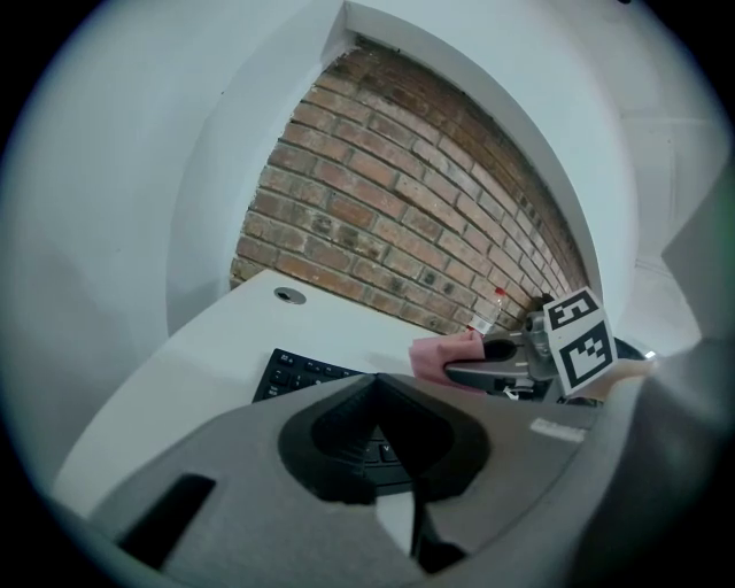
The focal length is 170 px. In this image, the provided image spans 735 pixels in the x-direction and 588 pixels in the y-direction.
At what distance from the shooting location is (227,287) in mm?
384

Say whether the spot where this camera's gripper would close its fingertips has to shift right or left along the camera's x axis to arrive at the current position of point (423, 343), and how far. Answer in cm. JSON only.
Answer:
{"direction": "right", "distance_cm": 6.1}

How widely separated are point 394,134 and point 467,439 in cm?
52.8

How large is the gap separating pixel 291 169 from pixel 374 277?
33.7cm

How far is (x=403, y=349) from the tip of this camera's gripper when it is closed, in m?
0.260

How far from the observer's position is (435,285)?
1.635 ft

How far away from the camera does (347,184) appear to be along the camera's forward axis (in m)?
0.366

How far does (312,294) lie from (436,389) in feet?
1.187

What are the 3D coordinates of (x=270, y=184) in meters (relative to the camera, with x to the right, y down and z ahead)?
(-0.236, -0.249, 0.331)

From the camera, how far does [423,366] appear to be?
217 millimetres

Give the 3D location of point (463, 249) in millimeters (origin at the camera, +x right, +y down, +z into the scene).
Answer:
(273, -125, 477)

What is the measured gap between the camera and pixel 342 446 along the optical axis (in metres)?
0.065

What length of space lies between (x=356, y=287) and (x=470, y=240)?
36.7 cm

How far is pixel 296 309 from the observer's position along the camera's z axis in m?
0.303

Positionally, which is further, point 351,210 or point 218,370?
point 351,210

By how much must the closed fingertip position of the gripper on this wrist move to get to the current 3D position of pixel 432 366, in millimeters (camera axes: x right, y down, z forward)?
(72, 47, 103)

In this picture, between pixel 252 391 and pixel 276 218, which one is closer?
pixel 252 391

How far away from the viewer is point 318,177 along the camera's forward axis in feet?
1.143

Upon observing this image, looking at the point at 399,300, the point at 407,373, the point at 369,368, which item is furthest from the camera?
the point at 399,300

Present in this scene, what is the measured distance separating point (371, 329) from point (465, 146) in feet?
1.851

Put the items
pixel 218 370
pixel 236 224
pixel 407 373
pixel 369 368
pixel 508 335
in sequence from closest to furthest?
pixel 218 370
pixel 508 335
pixel 369 368
pixel 407 373
pixel 236 224

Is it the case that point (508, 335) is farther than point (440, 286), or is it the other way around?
point (440, 286)

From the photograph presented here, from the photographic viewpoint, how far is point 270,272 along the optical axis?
0.382 metres

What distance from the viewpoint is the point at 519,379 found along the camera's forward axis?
0.139 meters

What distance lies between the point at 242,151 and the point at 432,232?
1.577 ft

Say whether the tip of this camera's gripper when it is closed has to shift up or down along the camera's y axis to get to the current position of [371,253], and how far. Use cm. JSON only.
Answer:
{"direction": "up", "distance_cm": 15.0}

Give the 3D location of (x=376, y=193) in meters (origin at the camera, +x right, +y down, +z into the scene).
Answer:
(0.010, -0.236, 0.385)
